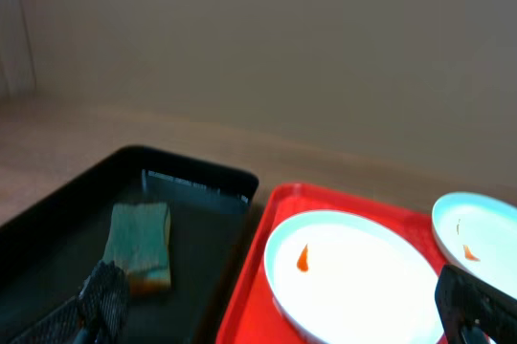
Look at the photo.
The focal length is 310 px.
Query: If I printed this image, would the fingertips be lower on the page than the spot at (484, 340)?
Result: No
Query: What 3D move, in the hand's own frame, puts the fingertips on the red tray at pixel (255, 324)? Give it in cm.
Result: 2.3 left, 15.9 down and 10.8 forward
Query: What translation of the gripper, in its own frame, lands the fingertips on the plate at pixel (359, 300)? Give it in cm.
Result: 7.6 right, 17.5 down and 14.8 forward
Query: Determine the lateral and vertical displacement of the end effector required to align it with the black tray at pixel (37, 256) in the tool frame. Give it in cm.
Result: 22.1 left and 11.8 down
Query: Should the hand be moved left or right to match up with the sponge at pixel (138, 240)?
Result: left
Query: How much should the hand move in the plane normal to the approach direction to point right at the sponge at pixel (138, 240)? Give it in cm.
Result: 13.2 left and 10.8 down
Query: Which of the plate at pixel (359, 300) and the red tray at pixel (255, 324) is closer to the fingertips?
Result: red tray
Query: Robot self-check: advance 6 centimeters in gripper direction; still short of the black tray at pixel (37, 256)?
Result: Yes
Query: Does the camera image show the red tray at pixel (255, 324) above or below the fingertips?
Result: Below
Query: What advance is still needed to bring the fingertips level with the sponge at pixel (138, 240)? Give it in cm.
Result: 15.5
